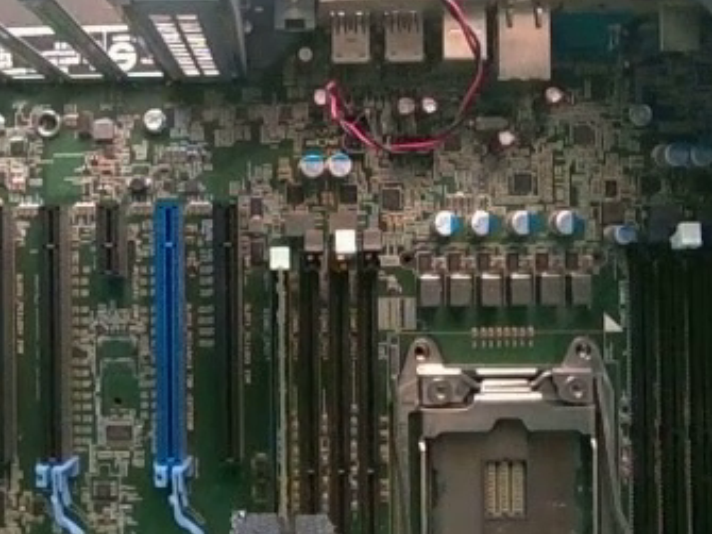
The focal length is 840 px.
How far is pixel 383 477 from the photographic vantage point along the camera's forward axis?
30.5cm

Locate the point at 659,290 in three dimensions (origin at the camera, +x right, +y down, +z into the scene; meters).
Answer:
(0.106, 0.008, 0.312)

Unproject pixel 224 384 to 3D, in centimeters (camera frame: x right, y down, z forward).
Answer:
(-4.7, 4.1, 29.4)

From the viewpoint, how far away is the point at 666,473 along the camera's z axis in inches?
12.29

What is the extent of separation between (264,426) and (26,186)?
0.401ft

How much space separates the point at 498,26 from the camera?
0.899 feet

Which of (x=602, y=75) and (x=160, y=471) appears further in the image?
(x=602, y=75)

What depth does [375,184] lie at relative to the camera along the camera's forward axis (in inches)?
11.89

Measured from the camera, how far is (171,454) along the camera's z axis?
0.957 ft

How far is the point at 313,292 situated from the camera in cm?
29.9

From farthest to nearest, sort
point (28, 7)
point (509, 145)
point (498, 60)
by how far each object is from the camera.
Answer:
1. point (509, 145)
2. point (498, 60)
3. point (28, 7)

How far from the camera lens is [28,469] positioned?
0.964ft

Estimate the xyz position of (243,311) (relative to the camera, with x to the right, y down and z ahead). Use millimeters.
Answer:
(-41, 16, 299)

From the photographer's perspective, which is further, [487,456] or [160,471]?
[487,456]

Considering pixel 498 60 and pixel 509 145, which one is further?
pixel 509 145

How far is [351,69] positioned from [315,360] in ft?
0.342

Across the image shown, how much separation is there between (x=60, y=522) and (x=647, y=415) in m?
0.207

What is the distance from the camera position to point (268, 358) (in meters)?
0.300

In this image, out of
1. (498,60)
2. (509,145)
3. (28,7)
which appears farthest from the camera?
(509,145)

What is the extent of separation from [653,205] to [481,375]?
84mm

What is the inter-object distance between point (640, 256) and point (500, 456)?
3.33 inches

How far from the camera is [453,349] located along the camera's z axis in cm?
30.7
